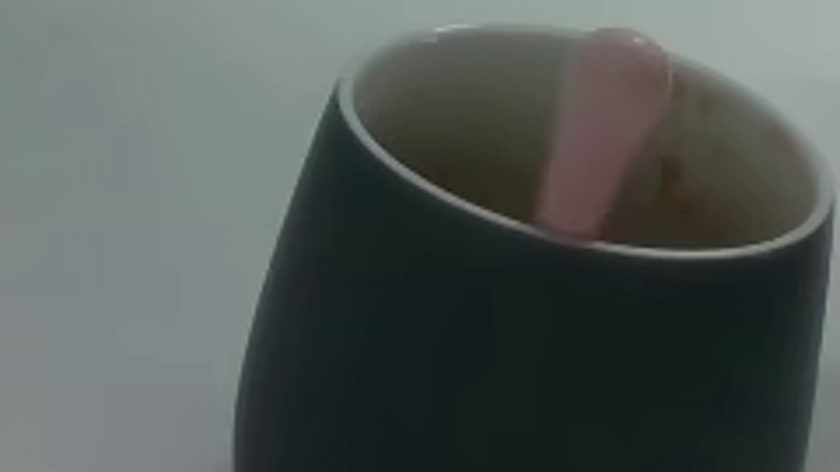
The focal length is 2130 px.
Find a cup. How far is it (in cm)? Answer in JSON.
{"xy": [523, 442], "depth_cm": 31.1}
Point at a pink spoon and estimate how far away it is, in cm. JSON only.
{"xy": [614, 92], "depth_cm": 27.8}
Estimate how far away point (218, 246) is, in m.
0.46
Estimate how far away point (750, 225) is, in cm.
35.1
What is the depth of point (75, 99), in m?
0.52
